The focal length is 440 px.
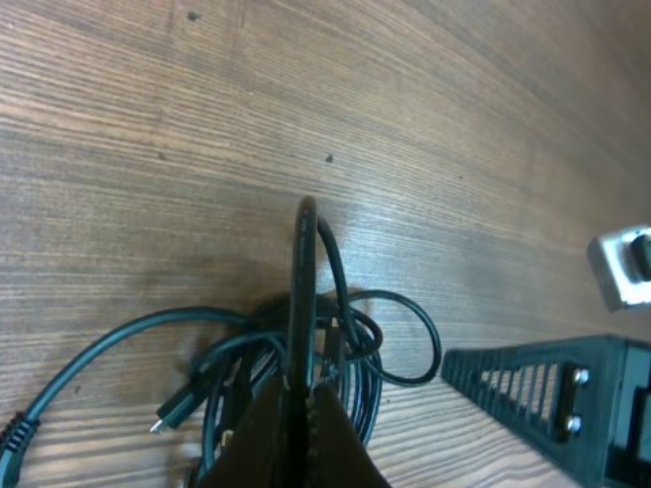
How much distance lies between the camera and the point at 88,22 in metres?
0.188

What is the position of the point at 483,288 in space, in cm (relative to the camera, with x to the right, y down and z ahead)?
(14.4, 4.0, 41.0)

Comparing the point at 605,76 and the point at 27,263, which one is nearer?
the point at 27,263

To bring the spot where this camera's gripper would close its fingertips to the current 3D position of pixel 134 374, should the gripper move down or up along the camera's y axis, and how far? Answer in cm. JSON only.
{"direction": "down", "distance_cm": 3.0}

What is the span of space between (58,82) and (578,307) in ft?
1.919

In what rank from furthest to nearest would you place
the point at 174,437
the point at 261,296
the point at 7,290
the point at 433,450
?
the point at 433,450 > the point at 261,296 > the point at 174,437 > the point at 7,290

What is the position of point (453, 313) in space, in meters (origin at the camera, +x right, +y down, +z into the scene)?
(0.109, 0.060, 0.381)

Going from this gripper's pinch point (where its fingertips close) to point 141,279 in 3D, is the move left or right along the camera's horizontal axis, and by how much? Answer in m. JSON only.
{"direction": "left", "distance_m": 0.083}

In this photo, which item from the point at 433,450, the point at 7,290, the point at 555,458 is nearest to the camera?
the point at 7,290

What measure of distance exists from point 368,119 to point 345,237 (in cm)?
8.3

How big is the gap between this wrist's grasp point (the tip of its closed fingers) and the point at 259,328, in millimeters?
143

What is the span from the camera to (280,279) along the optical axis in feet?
0.860

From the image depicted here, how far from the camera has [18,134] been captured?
173 mm

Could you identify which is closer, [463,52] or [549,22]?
[463,52]

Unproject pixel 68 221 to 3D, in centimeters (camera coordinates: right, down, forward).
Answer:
(-11.3, -1.0, 18.6)

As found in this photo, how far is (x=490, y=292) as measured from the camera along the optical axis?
419 mm

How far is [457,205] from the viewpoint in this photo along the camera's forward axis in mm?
377

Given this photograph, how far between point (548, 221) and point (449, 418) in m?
0.243

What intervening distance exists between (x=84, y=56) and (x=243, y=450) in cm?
19.4

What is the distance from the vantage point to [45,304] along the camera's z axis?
0.597 ft

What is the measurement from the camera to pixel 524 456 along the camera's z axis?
1.588ft

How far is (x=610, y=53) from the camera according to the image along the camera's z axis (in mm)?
580

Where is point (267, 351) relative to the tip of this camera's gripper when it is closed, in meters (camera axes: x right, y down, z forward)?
(-0.025, 0.024, 0.142)

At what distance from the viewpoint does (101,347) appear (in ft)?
0.638

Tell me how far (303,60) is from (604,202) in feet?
1.646

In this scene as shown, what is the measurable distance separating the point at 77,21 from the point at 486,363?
254mm

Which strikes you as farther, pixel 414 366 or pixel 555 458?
pixel 414 366
